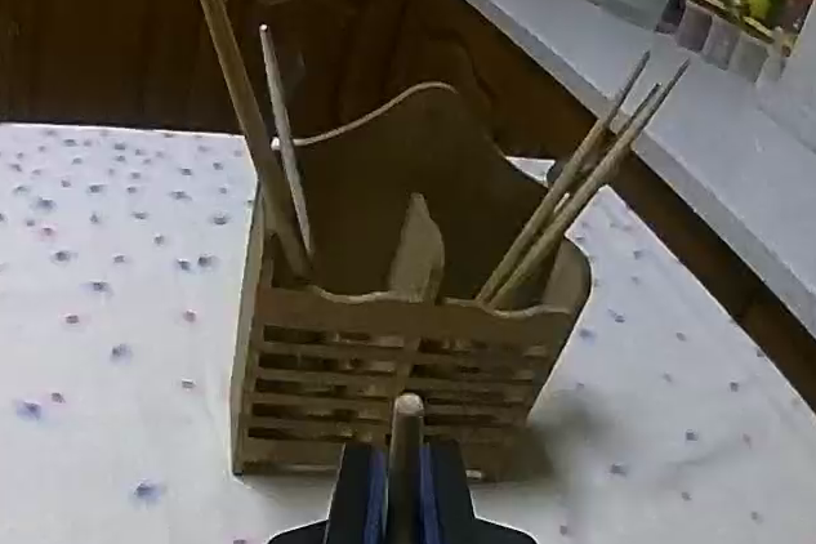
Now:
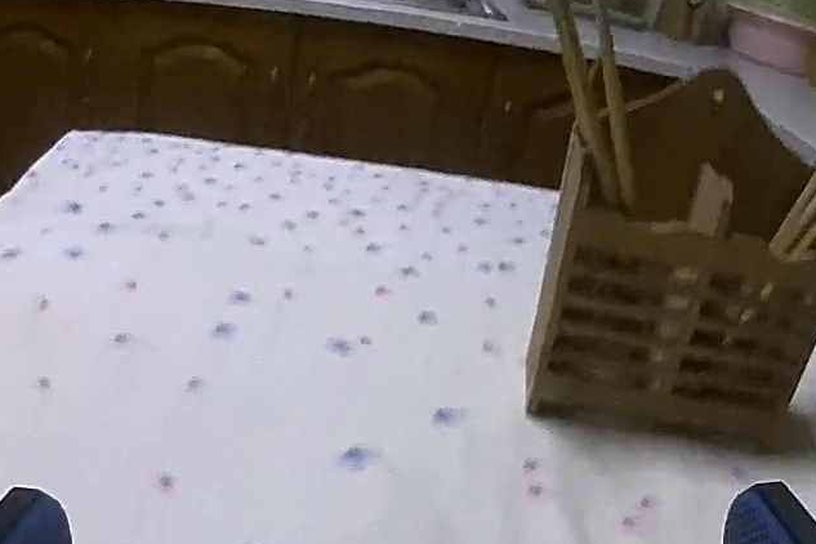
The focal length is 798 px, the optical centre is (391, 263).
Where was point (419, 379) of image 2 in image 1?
[117, 443]
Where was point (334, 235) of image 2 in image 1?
[21, 243]
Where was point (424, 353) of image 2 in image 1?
[121, 405]
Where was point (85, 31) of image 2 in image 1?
out of view
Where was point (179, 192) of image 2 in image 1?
out of view
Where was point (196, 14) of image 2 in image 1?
out of view
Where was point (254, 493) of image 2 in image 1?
out of view
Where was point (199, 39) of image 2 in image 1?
out of view
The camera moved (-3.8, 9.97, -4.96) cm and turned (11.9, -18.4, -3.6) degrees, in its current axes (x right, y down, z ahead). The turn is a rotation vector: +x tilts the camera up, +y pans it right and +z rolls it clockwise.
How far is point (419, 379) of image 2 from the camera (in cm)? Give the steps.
In image 1: (117, 443)
Lens distortion: too large to triangulate
Depth by eye ~ 41.6 cm
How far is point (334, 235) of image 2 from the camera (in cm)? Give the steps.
In image 1: (21, 243)
Lens distortion: too large to triangulate
Depth by eye ~ 56.7 cm
